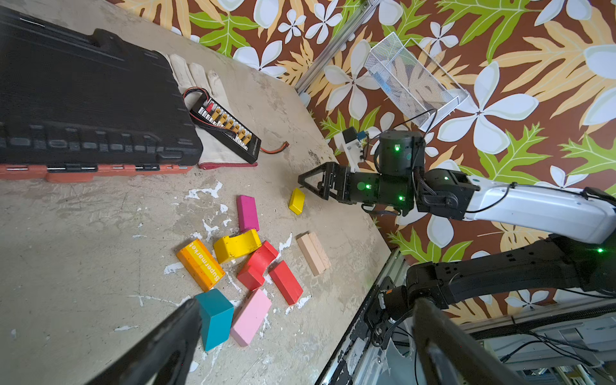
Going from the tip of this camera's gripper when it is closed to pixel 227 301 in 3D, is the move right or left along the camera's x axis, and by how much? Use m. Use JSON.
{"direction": "left", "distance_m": 0.097}

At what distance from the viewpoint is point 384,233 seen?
81.5cm

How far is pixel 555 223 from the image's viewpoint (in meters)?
0.32

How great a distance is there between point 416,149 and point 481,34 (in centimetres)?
53.6

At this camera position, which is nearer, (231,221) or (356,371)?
(231,221)

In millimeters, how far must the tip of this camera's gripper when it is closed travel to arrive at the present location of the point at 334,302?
370

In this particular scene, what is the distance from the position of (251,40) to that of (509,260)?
0.81 meters

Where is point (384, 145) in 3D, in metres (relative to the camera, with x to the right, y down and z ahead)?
(0.128, -0.069, 0.351)

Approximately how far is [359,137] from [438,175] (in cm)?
15.9

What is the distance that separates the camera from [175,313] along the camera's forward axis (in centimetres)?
8.0

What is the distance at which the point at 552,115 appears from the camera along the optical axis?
53.6 cm

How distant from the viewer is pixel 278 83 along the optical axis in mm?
775

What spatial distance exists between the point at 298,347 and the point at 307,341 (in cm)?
2.1

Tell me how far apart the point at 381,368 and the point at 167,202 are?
0.48 m

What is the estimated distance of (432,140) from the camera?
0.69 meters

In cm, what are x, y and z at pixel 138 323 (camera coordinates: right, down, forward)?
(-16.8, 12.4, 21.3)

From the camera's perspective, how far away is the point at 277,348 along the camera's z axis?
299mm

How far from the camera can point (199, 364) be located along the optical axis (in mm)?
231

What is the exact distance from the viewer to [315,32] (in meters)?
0.75

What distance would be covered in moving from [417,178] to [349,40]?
69.4 centimetres

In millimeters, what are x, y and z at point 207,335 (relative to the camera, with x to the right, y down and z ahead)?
(-109, 149, 234)

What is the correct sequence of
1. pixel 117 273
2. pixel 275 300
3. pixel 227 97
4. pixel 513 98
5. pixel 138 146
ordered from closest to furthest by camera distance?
pixel 117 273
pixel 138 146
pixel 275 300
pixel 227 97
pixel 513 98

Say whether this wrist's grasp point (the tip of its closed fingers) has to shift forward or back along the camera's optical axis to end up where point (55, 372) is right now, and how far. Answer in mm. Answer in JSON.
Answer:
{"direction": "forward", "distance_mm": 72}

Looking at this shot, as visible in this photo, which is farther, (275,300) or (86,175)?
(275,300)

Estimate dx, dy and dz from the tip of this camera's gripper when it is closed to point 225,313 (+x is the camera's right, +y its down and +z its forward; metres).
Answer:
(-0.093, 0.082, 0.153)

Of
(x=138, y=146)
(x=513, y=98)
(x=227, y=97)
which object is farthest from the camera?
(x=513, y=98)

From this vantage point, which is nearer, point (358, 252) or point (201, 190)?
point (201, 190)
